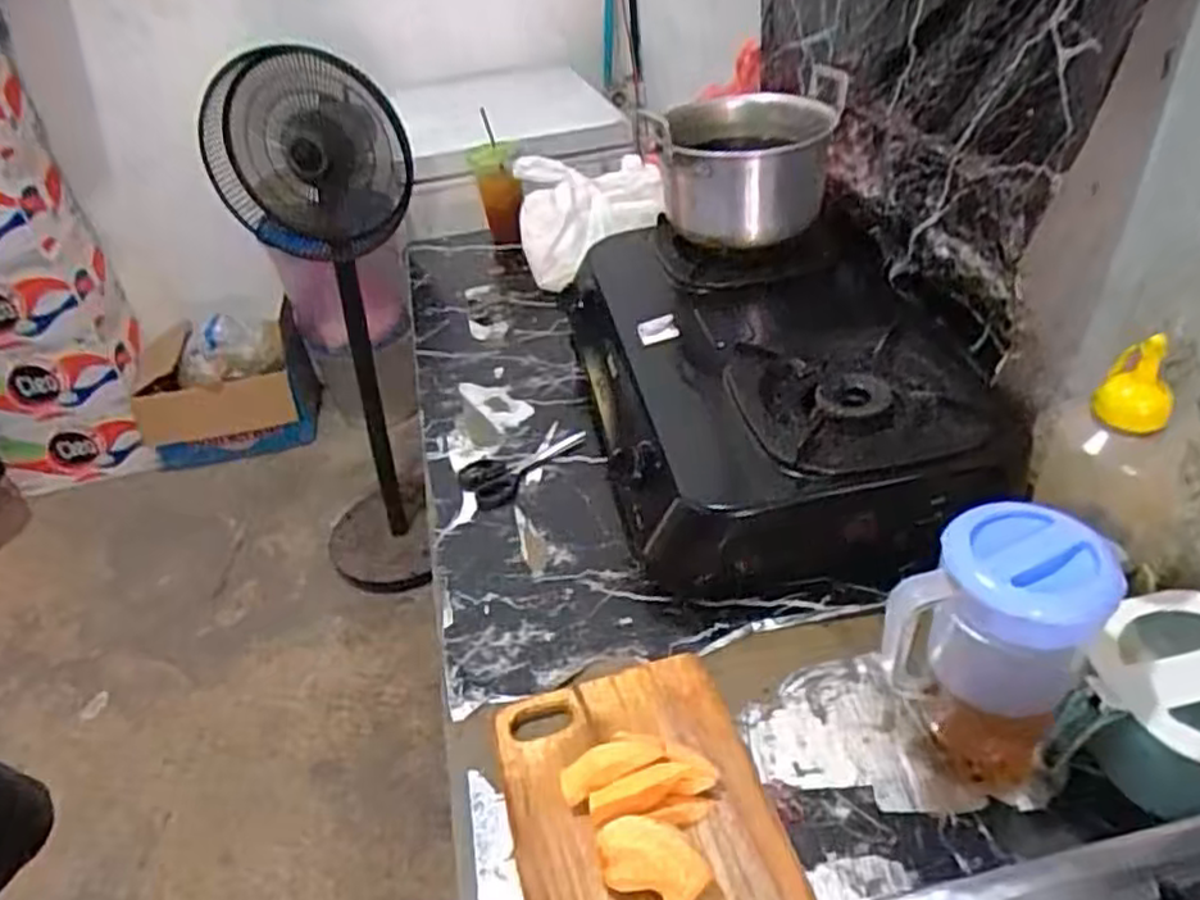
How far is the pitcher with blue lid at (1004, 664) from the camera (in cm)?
57.9
